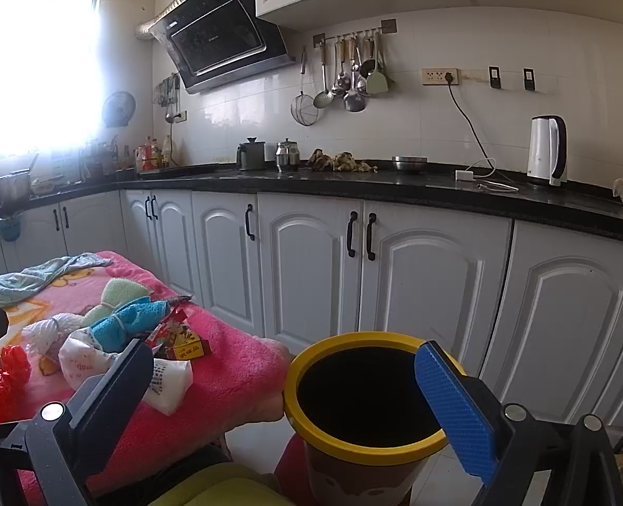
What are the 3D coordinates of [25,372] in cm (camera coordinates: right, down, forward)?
(-36.3, 15.6, 26.6)

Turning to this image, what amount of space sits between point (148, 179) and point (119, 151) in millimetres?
929

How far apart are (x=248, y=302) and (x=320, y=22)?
133.3 centimetres

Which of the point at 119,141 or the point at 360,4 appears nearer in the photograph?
the point at 360,4

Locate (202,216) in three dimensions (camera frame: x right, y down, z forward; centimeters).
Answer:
(-45.3, -15.3, 127.7)

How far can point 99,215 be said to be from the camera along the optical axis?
1.648m

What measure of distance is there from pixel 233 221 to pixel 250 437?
0.764 m

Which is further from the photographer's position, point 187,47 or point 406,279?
point 187,47

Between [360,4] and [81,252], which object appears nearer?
[360,4]

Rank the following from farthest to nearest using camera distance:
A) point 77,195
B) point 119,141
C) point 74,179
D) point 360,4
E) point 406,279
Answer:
point 119,141 > point 74,179 > point 77,195 > point 360,4 > point 406,279

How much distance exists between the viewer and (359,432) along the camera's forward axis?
0.563m

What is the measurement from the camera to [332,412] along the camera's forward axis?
547 mm

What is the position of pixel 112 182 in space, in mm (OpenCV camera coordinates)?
(-1246, -451, 1707)

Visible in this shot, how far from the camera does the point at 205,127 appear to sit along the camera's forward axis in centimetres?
196.5

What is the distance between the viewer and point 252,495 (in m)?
0.247

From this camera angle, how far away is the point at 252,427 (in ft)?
3.016

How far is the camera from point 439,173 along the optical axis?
115.3 cm

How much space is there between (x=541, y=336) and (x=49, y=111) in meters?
2.888

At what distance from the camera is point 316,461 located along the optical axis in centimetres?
39.2

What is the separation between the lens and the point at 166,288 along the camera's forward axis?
2.004 ft

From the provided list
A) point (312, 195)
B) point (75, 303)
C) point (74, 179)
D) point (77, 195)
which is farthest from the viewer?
point (74, 179)

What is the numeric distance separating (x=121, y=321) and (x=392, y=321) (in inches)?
27.71

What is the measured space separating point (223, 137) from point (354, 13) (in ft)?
3.666
